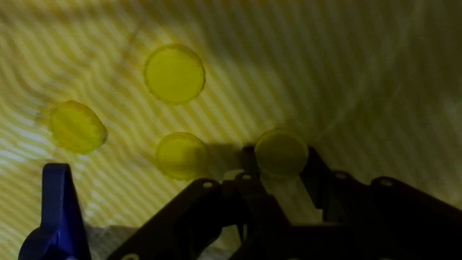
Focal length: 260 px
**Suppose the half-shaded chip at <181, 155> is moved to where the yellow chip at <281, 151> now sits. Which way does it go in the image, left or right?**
Right

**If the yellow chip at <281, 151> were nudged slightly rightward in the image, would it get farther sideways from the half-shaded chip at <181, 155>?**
Yes

